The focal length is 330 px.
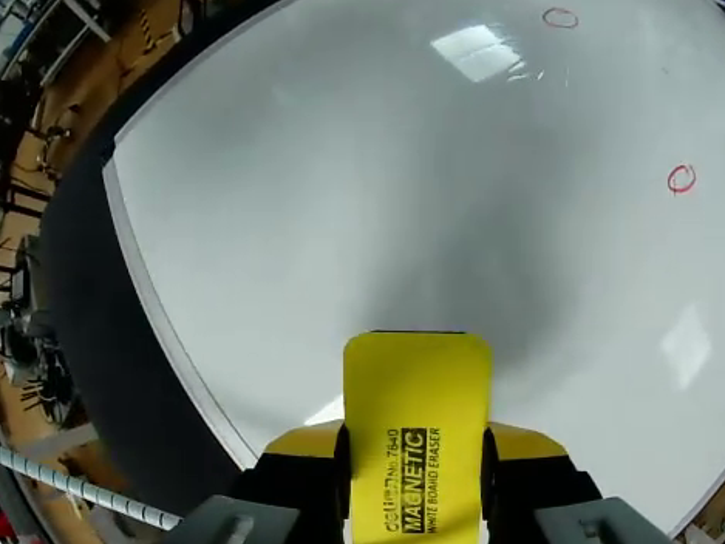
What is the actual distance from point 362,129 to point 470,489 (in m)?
0.183

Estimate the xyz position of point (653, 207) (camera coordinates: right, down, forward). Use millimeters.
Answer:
(185, -45, 145)

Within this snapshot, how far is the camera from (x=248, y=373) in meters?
0.174

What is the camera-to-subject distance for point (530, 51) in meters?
0.168

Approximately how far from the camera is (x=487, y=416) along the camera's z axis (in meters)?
0.088

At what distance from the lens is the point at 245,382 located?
17.4 cm

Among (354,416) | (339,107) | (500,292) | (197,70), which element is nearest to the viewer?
(354,416)

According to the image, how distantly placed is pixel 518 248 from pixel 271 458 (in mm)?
150

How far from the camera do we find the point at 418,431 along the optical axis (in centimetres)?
8.8

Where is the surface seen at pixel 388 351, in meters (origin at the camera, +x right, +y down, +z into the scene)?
(0.008, 0.024, 0.096)

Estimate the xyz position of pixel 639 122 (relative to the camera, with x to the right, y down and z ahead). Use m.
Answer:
(0.190, -0.112, 0.151)

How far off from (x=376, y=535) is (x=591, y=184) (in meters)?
0.207

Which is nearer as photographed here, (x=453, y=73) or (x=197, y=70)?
(x=453, y=73)

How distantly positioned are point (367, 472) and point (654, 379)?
0.187 m

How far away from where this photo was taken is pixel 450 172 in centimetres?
16.8

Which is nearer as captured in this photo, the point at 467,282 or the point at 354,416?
the point at 354,416

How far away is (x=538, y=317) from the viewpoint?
15.3 cm

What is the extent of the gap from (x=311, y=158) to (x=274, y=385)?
13.0cm

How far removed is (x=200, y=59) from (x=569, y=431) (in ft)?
1.263

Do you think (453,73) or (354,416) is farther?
(453,73)

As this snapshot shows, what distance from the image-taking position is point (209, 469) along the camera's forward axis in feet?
0.569

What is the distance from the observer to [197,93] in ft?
0.670

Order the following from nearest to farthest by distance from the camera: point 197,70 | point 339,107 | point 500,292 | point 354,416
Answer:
point 354,416
point 500,292
point 339,107
point 197,70
